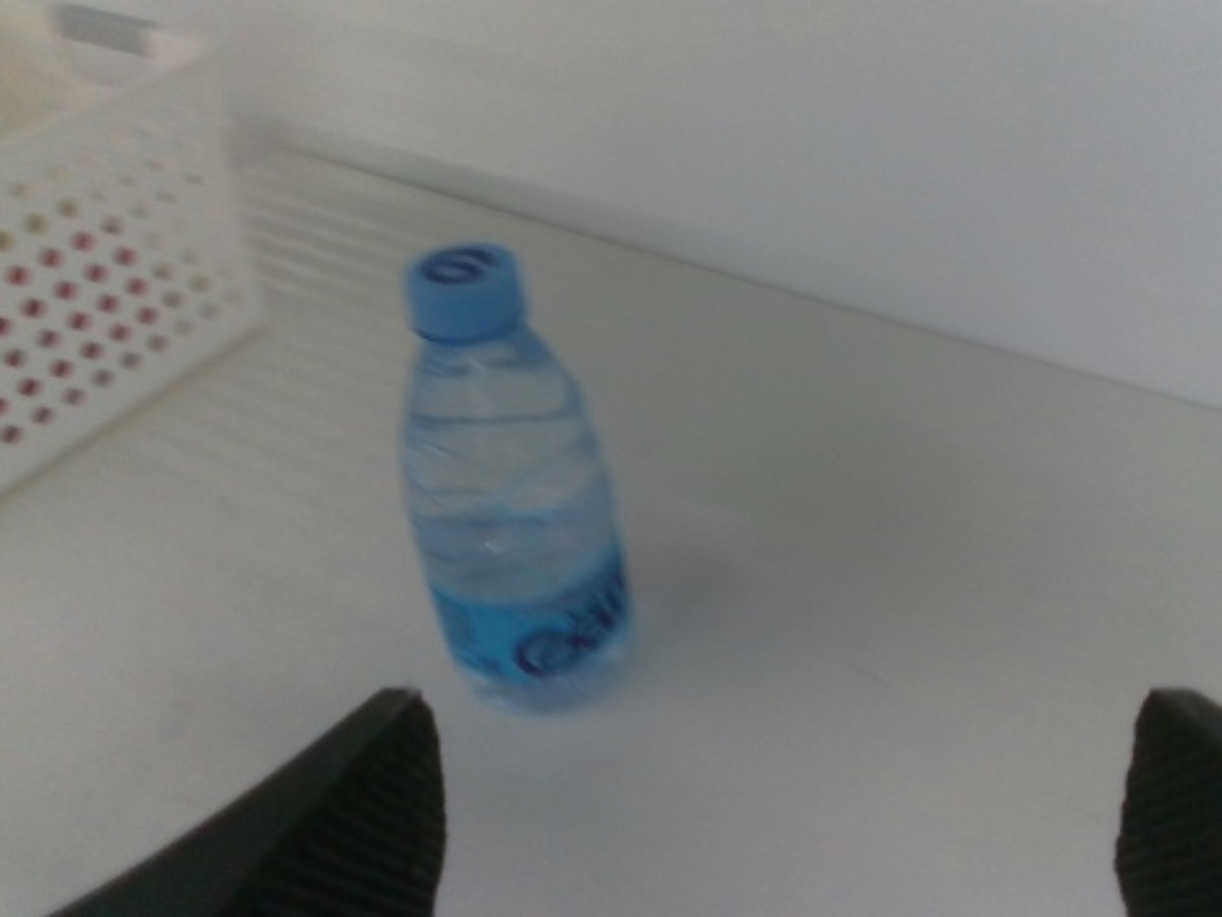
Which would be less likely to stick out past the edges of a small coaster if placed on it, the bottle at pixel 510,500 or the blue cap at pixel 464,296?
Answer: the blue cap
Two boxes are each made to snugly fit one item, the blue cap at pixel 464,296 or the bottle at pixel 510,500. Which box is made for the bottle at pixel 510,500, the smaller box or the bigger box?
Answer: the bigger box
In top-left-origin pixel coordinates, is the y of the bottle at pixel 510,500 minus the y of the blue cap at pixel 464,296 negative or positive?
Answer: positive
